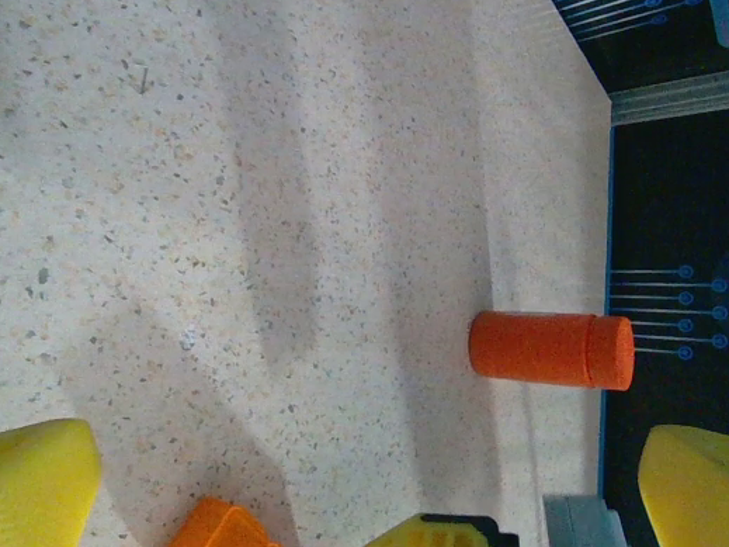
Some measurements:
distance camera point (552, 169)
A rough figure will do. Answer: Around 23 inches
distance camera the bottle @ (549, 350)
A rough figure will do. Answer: Around 15 inches
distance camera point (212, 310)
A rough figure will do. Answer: Around 9 inches
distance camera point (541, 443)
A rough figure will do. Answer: Around 22 inches
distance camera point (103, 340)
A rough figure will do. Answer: Around 8 inches
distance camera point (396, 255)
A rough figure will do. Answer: Around 14 inches
